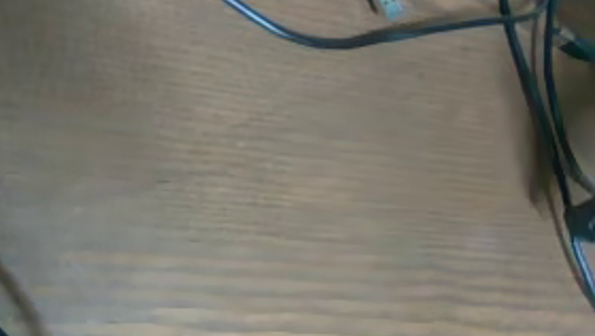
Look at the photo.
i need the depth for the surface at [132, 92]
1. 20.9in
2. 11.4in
2.
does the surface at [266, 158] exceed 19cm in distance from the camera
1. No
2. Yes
2.
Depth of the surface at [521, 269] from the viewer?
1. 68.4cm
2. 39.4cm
2.
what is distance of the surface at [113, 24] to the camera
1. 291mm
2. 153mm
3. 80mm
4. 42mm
1.
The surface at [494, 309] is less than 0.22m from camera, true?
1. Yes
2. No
2.
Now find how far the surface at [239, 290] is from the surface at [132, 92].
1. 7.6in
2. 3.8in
2.
